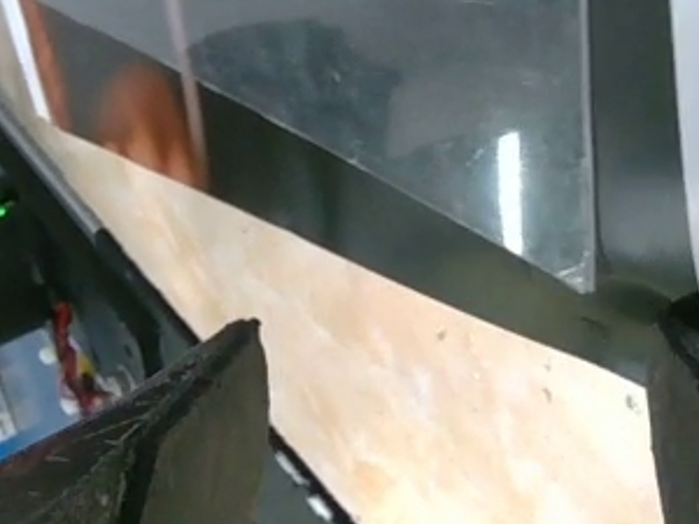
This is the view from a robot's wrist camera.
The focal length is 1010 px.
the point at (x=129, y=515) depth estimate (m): 0.092
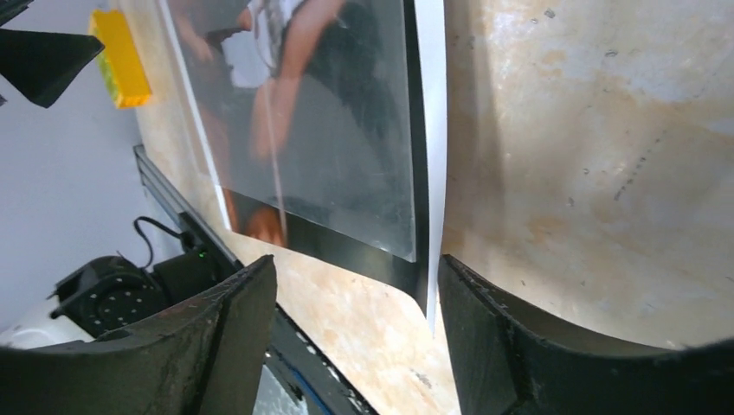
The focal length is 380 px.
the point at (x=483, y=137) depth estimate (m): 0.142
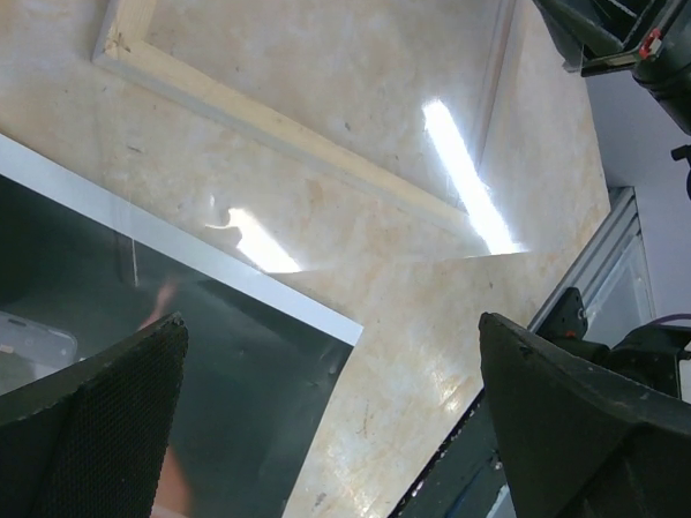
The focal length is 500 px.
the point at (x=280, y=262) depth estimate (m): 0.337
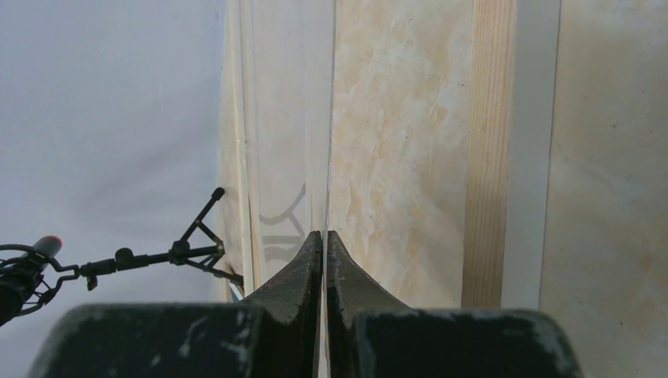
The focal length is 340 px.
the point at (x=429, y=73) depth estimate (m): 0.148
